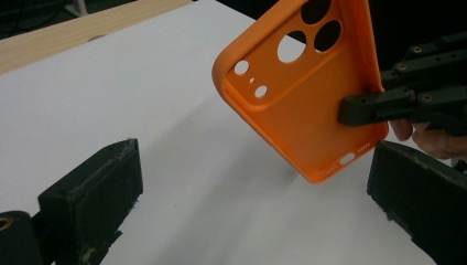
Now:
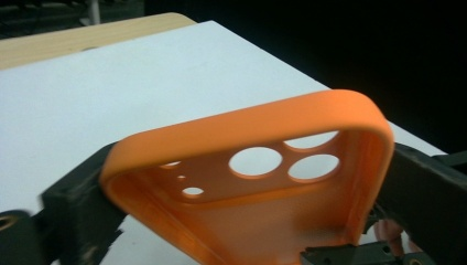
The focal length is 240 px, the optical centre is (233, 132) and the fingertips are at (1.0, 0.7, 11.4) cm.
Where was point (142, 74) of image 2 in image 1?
[152, 57]
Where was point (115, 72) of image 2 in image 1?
[127, 58]
